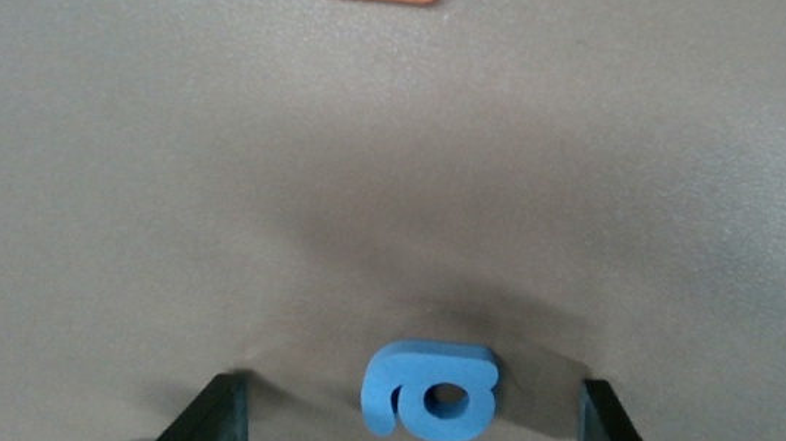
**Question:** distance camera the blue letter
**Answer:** about 14 cm

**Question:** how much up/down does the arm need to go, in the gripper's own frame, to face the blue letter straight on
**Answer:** up 2 cm

